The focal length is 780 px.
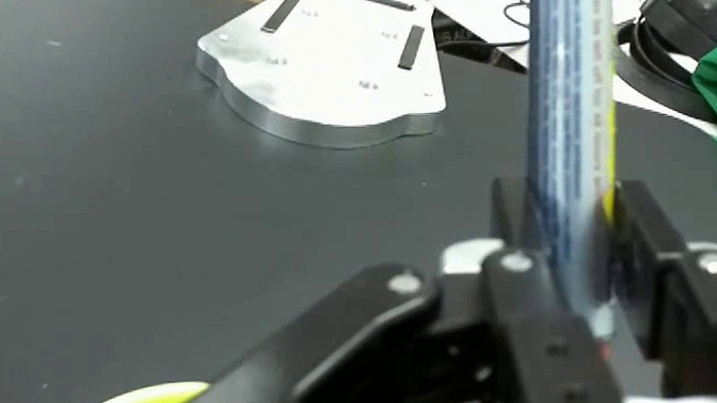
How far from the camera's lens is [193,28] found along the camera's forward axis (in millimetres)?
648

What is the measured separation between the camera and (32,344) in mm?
368

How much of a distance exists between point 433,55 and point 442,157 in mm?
125

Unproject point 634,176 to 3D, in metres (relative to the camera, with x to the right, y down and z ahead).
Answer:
(0.216, -0.019, 0.597)

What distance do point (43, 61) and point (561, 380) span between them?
54.1cm

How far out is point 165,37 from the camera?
624mm

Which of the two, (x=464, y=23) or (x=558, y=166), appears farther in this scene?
(x=464, y=23)

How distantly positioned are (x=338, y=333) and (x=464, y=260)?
4.1cm

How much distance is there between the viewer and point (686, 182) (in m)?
0.60

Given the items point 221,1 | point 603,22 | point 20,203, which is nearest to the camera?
point 603,22

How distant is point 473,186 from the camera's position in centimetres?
54.1

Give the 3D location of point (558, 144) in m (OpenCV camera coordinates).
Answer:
(0.040, -0.011, 0.153)

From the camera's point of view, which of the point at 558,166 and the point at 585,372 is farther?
the point at 558,166

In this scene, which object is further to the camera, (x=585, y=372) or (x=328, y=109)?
(x=328, y=109)

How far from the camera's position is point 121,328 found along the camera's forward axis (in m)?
0.38

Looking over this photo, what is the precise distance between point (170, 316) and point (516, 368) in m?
0.32

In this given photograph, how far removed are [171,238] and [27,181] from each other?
0.293 feet

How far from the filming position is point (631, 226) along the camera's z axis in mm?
148

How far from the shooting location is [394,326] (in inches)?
4.41

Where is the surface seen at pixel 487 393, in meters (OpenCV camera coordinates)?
(0.021, 0.030, 0.125)

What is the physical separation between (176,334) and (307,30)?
33.0 cm

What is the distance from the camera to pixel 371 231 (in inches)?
18.79

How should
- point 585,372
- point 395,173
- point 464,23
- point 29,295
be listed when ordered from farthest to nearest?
point 464,23
point 395,173
point 29,295
point 585,372
